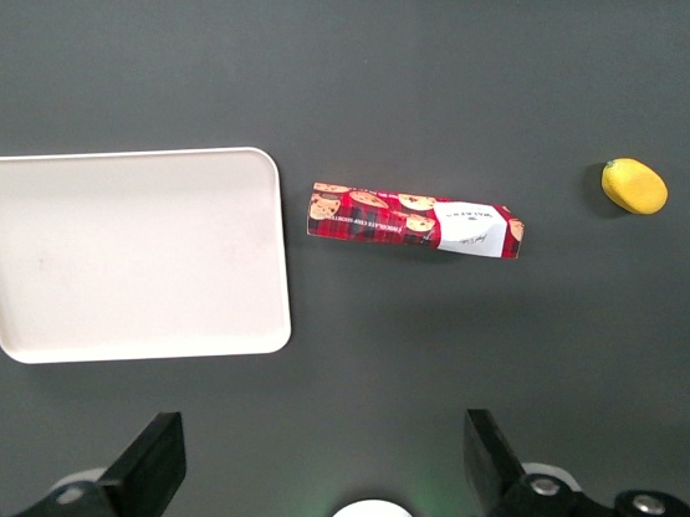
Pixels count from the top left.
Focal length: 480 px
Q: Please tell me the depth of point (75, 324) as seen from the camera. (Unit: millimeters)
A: 613 millimeters or so.
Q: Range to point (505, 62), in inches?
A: About 21.4 inches from the camera.
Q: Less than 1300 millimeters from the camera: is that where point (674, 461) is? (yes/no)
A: Yes.
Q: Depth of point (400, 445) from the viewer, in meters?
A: 0.662 meters.
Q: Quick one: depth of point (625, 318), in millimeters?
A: Roughly 619 millimeters from the viewpoint.
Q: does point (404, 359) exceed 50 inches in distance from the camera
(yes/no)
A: No.
